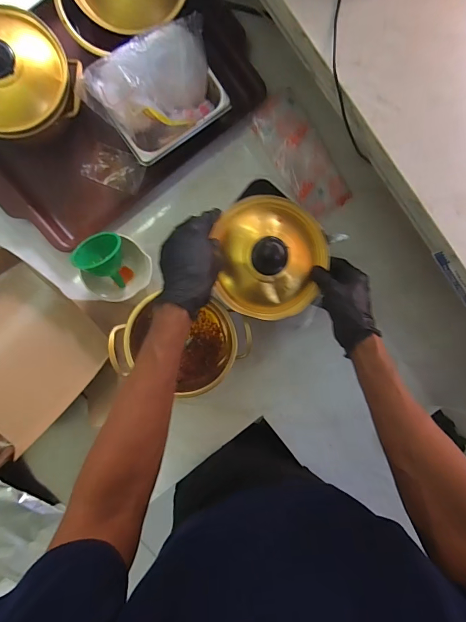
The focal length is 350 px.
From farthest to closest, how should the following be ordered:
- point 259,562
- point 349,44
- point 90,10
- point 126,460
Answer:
point 90,10
point 349,44
point 259,562
point 126,460

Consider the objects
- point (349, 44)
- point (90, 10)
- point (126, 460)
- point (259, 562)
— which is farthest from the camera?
point (90, 10)

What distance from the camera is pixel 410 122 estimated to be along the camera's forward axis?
446 millimetres

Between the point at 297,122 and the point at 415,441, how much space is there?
0.54 metres

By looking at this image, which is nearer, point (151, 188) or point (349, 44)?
point (349, 44)

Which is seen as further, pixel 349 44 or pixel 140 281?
pixel 140 281

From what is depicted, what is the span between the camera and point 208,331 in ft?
2.09

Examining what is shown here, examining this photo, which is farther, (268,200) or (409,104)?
(268,200)

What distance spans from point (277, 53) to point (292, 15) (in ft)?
0.73

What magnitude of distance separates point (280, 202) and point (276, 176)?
0.14 m

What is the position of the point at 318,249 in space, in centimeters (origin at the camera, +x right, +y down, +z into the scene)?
(12.9, -8.9, 53.2)

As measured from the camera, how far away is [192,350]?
2.064 feet

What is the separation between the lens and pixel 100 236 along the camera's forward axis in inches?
23.28

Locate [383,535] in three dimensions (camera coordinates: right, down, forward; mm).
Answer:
(167, 248, 364)

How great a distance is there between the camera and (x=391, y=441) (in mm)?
384

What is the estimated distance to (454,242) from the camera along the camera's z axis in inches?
17.46

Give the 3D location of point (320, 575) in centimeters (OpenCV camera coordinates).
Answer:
(9.8, 29.2, 36.4)

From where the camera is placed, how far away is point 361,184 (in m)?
0.65

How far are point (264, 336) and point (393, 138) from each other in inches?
13.77

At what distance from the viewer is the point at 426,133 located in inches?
17.69

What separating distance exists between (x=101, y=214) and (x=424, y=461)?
603mm

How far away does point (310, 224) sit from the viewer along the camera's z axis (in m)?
0.53

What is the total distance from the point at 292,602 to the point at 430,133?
1.879 feet
